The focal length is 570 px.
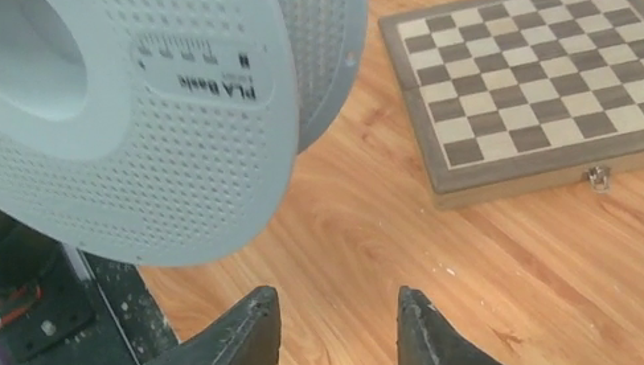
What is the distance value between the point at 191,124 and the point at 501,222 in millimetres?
368

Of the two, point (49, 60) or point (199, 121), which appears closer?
point (199, 121)

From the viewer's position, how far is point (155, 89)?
6.77 inches

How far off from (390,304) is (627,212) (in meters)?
0.22

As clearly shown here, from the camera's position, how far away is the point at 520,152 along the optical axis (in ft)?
1.65

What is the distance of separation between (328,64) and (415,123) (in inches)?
13.99

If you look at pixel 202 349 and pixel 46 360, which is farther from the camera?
pixel 46 360

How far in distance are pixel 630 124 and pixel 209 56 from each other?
0.46 m

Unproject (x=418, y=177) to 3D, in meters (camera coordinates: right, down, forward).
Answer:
(0.092, -0.004, 0.536)

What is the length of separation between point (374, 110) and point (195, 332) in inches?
11.64

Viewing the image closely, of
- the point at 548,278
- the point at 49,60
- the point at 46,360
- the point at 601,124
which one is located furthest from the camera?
the point at 601,124

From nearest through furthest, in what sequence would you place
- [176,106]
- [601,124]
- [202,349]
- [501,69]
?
1. [202,349]
2. [176,106]
3. [601,124]
4. [501,69]

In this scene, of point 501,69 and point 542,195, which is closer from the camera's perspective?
point 542,195

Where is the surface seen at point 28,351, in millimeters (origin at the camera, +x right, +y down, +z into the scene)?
(-243, 141, 474)

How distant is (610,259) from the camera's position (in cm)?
43.8

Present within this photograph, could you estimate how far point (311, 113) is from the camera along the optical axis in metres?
0.21

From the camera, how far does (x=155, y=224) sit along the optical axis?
0.709 ft

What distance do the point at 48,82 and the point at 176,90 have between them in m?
0.06

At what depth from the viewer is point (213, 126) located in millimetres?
172

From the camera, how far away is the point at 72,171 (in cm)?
21.3

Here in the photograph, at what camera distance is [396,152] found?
56.5 cm

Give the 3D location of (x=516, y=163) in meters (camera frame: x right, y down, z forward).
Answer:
(0.172, -0.017, 0.495)

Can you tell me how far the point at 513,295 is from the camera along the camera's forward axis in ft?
1.43
